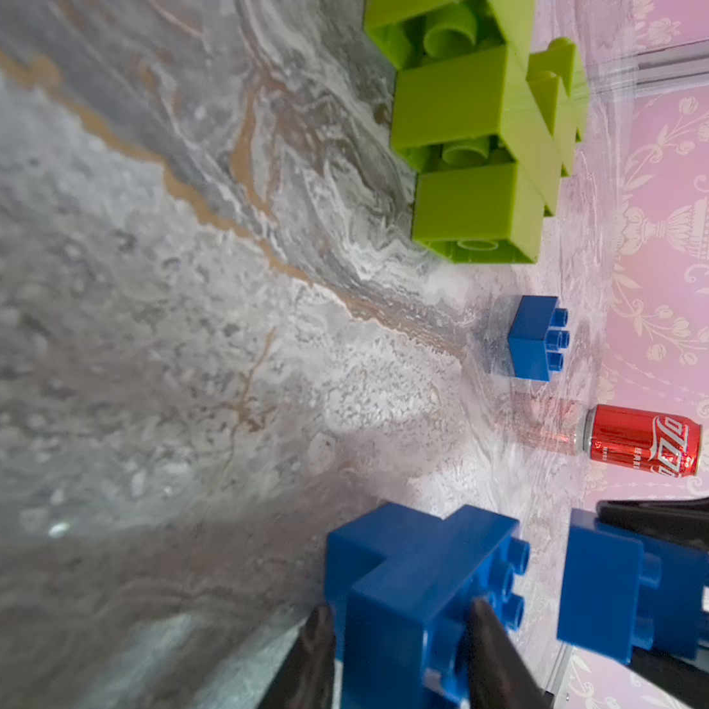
From the camera's view, which way should the gripper move to reach the lego @ (537,340): left or right? right
Relative to the blue brick @ (635,583), does the gripper go away from or toward it when sliding slightly right in the camera's view? toward
Which border of the image, right or left, is nearer to the blue brick @ (635,583)? right
If the blue brick @ (635,583) is ranked as more distant from the camera than the lego @ (537,340), is that ranking correct or wrong? wrong
